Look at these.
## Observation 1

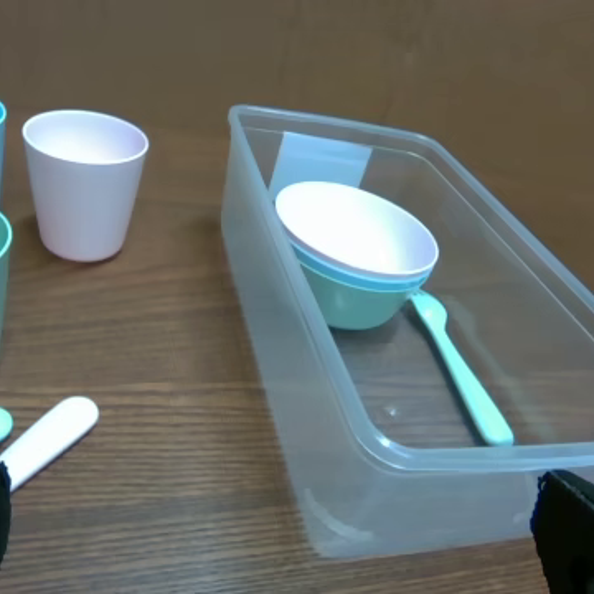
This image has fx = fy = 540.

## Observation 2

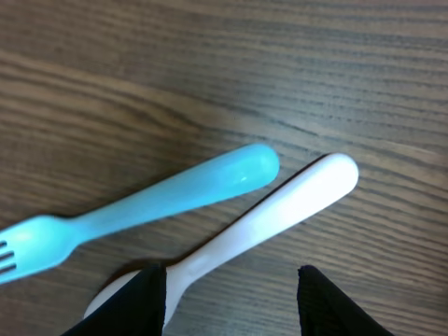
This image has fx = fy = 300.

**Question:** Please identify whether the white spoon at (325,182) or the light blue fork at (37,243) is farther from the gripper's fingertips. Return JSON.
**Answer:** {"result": "light blue fork"}

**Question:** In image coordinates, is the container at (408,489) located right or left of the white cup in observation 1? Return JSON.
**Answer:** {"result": "right"}

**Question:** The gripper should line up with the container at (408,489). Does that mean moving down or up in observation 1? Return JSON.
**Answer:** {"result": "down"}

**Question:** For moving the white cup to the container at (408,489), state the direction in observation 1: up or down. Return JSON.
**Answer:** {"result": "down"}

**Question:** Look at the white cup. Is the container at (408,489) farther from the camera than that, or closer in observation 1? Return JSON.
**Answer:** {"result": "closer"}

